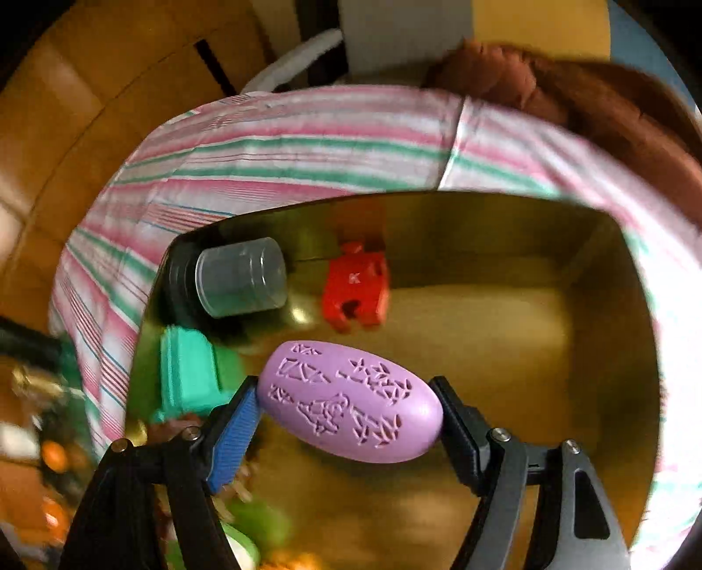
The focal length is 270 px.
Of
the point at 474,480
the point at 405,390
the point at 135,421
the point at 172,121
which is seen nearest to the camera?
the point at 474,480

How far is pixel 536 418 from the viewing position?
10.8 centimetres

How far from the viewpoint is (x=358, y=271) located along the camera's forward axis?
145mm

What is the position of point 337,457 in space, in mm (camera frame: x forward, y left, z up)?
(129, 4, -81)

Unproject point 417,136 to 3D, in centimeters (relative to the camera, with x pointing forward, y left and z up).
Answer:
(19.3, -6.3, 14.6)

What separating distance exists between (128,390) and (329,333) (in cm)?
13.3

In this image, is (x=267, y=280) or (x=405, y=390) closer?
(x=405, y=390)

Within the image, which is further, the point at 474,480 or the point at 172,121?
the point at 172,121

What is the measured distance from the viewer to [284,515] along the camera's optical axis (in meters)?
0.121

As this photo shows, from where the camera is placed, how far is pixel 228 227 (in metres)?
0.144

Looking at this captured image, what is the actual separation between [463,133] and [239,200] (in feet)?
0.684

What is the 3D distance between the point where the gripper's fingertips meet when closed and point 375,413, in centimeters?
4.6

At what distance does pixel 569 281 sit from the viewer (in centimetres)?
12.4

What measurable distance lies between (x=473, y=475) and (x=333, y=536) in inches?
4.10

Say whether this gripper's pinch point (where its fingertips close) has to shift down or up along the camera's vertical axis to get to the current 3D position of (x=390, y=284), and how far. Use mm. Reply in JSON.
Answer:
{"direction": "up", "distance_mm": 49}

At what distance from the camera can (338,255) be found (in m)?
0.163

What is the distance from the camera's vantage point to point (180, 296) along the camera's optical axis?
136 millimetres

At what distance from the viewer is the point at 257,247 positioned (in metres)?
0.137

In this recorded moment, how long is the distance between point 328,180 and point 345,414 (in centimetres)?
17.7

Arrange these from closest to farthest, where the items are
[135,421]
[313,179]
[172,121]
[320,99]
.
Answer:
1. [135,421]
2. [313,179]
3. [320,99]
4. [172,121]

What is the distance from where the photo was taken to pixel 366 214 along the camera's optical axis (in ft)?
0.422

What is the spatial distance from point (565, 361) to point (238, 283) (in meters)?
0.190

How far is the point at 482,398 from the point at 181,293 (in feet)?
0.576

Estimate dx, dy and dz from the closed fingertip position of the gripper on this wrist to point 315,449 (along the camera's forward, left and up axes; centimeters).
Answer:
(0.4, 1.7, -4.2)

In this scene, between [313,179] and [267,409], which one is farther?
[313,179]

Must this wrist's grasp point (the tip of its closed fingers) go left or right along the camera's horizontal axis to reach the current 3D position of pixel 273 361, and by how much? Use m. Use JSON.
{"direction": "left", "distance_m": 0.029}

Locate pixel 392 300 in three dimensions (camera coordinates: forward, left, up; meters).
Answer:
(0.151, -0.027, 0.003)
